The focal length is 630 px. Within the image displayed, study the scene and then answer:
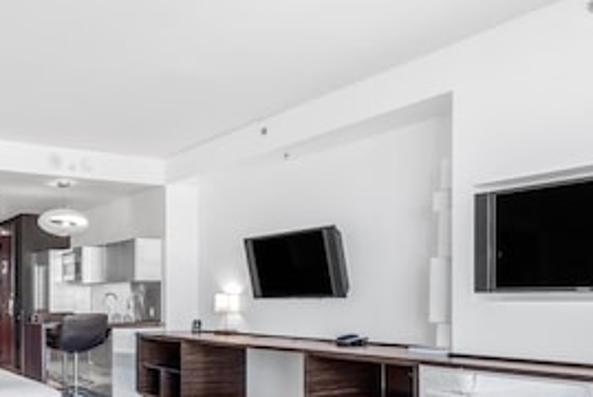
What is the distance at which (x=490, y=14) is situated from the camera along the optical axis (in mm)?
3999

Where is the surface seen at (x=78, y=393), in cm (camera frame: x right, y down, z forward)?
(-240, 215, 653)

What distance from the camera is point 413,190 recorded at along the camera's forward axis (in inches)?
196

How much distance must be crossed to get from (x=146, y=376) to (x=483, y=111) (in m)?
4.14

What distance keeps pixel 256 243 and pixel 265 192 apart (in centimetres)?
53

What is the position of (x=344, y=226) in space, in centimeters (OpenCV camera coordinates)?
(35, 25, 542)

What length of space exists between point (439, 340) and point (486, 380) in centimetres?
96

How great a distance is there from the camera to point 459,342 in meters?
4.08

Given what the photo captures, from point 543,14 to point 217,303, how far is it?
356 cm

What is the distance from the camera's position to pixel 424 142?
494 centimetres

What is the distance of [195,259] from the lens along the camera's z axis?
696 centimetres

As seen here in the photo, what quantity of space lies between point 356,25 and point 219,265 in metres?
3.33

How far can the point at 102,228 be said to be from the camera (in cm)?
813

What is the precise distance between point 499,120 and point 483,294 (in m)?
0.99

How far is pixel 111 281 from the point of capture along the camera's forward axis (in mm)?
7205

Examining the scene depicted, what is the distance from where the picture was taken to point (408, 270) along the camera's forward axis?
16.1 feet

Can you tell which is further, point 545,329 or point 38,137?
point 38,137

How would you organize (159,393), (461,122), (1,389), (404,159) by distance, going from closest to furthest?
1. (1,389)
2. (461,122)
3. (404,159)
4. (159,393)

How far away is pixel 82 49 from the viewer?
390 cm

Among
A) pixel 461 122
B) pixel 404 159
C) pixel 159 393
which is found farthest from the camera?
pixel 159 393

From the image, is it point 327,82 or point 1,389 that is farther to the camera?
point 327,82

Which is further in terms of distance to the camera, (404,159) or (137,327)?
(137,327)

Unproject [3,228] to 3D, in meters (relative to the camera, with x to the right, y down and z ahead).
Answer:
(-4.75, 0.42, 9.68)
